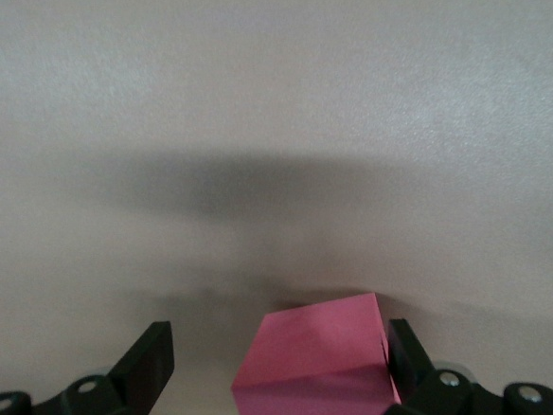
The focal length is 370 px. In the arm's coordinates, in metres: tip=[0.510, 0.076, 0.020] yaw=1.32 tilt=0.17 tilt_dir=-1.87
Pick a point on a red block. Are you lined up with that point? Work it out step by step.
Red block: at (317, 363)
Spot straight below the gripper: (281, 326)
Gap right in the picture ~ 0.020 m
Gap up in the picture ~ -0.001 m
Picture right, in the arm's axes = (cos(yaw), sin(yaw)) = (cos(1.32), sin(1.32)) = (0.248, 0.969)
Picture up, in the arm's axes = (-sin(yaw), cos(yaw)) = (-0.969, 0.248)
Move = gap right * picture right + gap up * picture up = 0.020 * (0.248, 0.969) + (-0.001) * (-0.969, 0.248) = (0.006, 0.019) m
Target = tip + move = (0.510, 0.076) + (0.006, 0.019) = (0.516, 0.095) m
Distance to move = sqrt(0.006**2 + 0.019**2) = 0.01992 m
Lined up (within 0.02 m)? 0.01992 < 0.02, so yes
